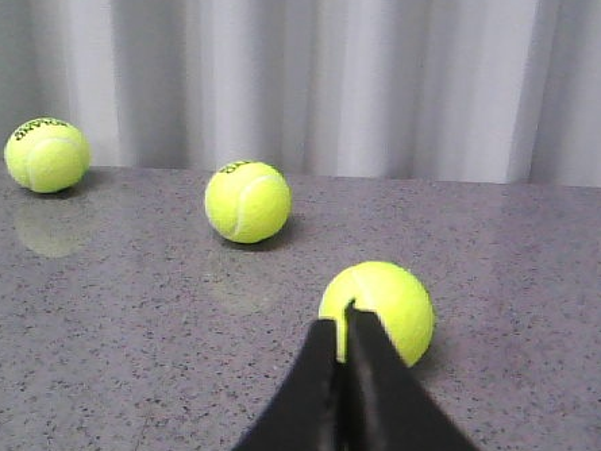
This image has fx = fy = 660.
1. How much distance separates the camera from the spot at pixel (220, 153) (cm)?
about 70.4 cm
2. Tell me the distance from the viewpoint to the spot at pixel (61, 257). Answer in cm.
about 51.9 cm
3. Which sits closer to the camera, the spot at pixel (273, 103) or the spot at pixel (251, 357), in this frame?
the spot at pixel (251, 357)
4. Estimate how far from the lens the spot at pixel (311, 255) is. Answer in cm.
about 53.3 cm
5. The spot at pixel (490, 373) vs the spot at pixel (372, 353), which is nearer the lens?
the spot at pixel (372, 353)
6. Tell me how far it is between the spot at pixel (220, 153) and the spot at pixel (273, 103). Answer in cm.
about 7.8 cm
